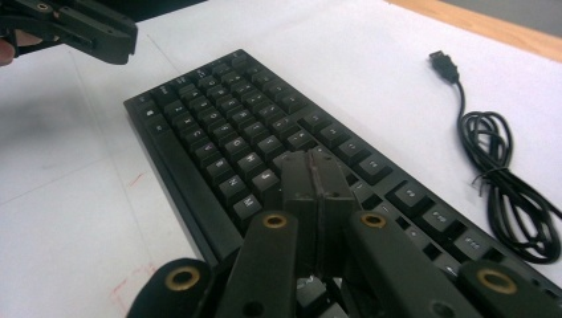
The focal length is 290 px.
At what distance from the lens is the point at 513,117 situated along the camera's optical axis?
9.10 inches

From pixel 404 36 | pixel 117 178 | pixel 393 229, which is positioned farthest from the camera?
pixel 404 36

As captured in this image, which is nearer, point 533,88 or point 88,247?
point 88,247

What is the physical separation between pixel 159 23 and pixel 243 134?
0.924 feet

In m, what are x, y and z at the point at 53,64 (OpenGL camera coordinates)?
(-0.267, 0.112, -0.337)

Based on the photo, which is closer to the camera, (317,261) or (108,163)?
(317,261)

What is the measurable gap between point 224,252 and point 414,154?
0.498 feet

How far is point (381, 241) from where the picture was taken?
0.064 m

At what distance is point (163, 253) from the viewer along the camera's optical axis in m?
0.175

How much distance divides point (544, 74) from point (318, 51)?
0.695 ft

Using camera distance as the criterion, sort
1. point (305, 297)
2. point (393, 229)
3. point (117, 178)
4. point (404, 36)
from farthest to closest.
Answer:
1. point (404, 36)
2. point (117, 178)
3. point (305, 297)
4. point (393, 229)

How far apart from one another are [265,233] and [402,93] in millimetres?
236

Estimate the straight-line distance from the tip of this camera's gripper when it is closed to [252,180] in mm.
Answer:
73

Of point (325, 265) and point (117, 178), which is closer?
point (325, 265)

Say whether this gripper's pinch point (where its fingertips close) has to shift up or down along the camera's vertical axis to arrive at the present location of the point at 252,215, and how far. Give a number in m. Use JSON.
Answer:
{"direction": "down", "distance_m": 0.024}

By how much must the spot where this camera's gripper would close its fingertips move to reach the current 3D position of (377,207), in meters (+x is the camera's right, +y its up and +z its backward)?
(0.045, -0.018, -0.047)

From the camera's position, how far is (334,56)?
30.6 centimetres

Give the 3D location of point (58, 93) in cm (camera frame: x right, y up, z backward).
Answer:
(-23.0, 6.9, -29.7)

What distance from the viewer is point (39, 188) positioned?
216mm

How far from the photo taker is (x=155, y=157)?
0.211 m

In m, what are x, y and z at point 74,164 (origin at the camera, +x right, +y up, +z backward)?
(-0.165, -0.004, -0.229)

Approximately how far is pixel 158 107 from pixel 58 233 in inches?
4.61

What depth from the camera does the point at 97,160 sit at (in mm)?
231

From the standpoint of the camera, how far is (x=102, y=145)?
24.2cm

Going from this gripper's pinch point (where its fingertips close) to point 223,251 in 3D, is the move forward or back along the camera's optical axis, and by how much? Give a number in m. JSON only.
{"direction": "forward", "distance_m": 0.043}

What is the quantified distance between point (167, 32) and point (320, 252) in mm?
384

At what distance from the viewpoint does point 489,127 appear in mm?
215
